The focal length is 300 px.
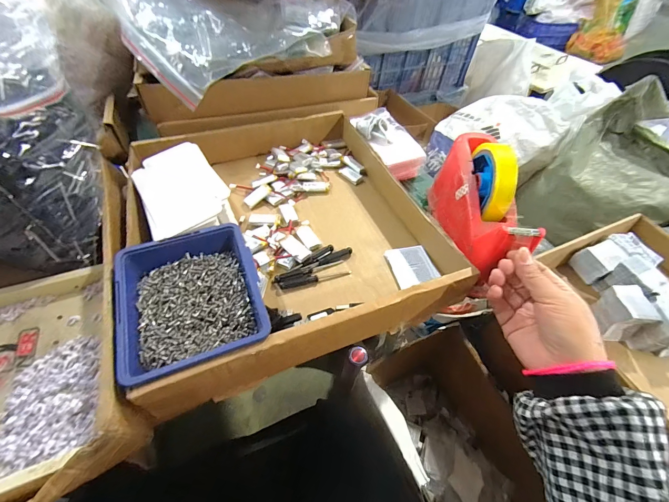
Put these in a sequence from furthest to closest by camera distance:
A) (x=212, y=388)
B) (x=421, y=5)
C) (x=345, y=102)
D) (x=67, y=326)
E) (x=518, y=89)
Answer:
(x=518, y=89)
(x=421, y=5)
(x=345, y=102)
(x=67, y=326)
(x=212, y=388)

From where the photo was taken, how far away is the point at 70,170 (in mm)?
315

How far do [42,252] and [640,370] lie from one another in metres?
0.831

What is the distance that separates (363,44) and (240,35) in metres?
0.905

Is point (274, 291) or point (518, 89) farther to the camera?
point (518, 89)

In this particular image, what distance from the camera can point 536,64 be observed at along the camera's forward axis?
1756 millimetres

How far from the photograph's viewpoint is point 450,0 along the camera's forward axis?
3.954 ft

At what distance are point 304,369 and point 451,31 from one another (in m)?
1.483

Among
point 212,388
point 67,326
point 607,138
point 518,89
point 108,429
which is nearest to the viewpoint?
point 108,429

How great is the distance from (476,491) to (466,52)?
1.646 m

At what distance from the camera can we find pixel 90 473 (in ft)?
0.757

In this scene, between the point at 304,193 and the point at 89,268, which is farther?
the point at 304,193

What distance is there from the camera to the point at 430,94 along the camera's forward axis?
149.9 cm

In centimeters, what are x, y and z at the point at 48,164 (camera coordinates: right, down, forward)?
(-27.9, -8.4, 29.7)

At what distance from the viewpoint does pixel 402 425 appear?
0.616 meters

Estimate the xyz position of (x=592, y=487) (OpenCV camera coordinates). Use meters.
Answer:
(0.181, 0.165, 0.214)

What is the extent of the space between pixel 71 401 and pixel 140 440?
73 mm

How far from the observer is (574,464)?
22.6 cm

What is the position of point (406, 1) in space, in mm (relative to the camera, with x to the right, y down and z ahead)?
(269, -928, 1134)

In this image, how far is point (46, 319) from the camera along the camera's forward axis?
31.9cm

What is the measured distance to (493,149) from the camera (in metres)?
0.352

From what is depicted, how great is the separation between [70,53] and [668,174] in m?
1.456

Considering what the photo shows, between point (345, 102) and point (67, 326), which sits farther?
point (345, 102)
